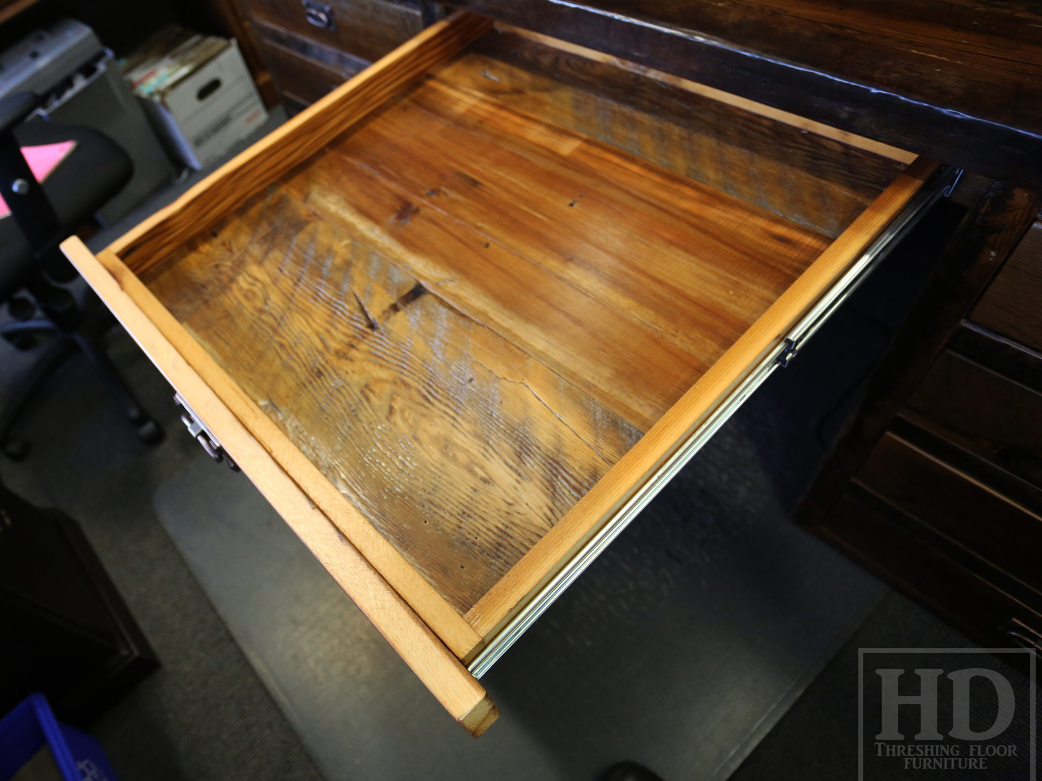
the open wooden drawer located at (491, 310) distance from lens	74.6 cm.
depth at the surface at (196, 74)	173.4 cm.
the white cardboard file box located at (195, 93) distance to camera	174.9 cm.
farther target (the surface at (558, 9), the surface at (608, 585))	The surface at (608, 585).
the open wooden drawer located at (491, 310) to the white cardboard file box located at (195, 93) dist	129.6 cm.
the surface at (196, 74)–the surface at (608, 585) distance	136.4 cm.
